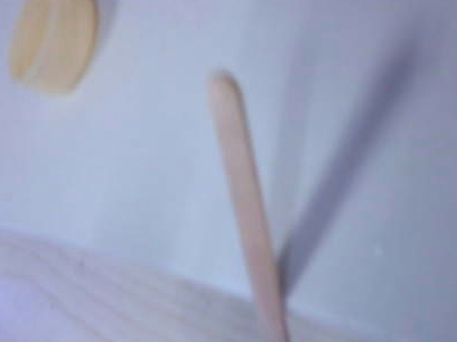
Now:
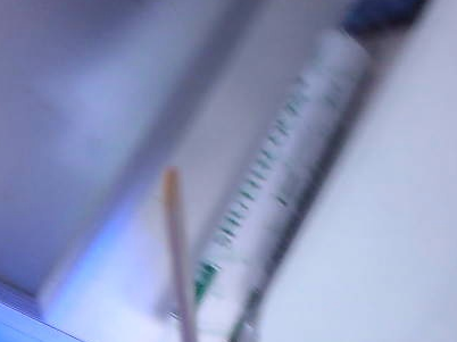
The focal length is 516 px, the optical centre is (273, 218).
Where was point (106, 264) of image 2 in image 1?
out of view
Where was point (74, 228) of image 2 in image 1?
out of view
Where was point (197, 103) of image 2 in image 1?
out of view
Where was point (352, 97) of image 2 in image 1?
out of view
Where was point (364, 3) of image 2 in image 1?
out of view
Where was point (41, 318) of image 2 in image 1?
out of view
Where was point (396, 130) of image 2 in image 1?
out of view
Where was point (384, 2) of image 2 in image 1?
out of view
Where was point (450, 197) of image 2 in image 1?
out of view
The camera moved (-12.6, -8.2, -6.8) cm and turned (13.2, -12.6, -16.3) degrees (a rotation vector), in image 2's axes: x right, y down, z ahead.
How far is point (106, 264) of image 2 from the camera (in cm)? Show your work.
In image 1: out of view, so can't triangulate
Depth by eye ≈ 58.5 cm
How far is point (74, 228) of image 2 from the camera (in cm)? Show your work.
In image 1: out of view, so can't triangulate
Depth by eye ≈ 59.2 cm
